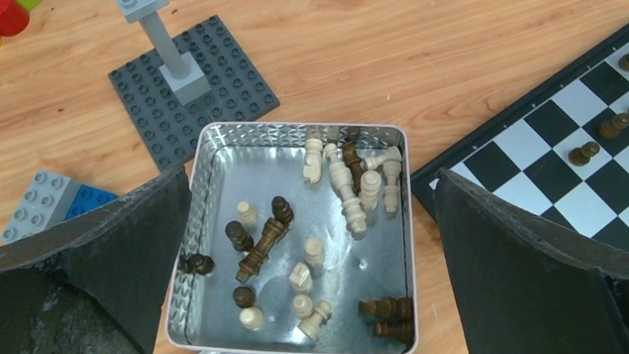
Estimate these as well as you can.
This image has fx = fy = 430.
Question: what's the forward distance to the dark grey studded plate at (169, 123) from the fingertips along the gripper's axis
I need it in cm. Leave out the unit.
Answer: 17.7

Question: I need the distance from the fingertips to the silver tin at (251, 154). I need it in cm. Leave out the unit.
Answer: 25.2

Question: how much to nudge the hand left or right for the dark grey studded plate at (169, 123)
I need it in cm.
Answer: 13.7 left

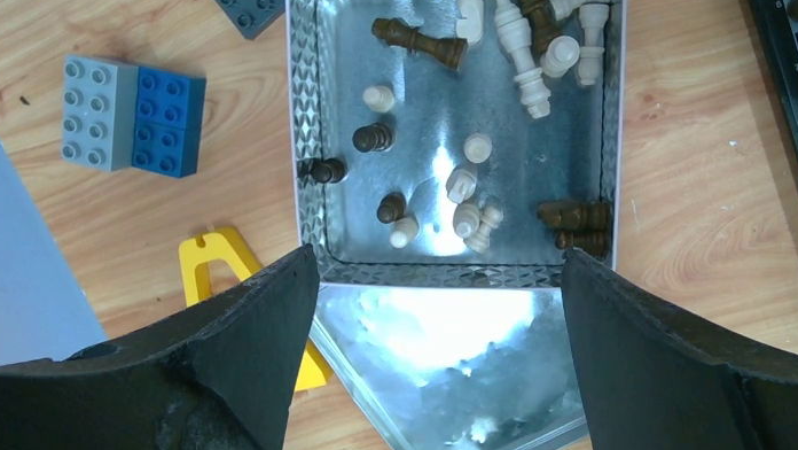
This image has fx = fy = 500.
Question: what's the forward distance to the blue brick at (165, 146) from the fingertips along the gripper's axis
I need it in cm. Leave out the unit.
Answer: 13.7

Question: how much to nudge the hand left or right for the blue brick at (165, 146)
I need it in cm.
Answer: 17.1 left

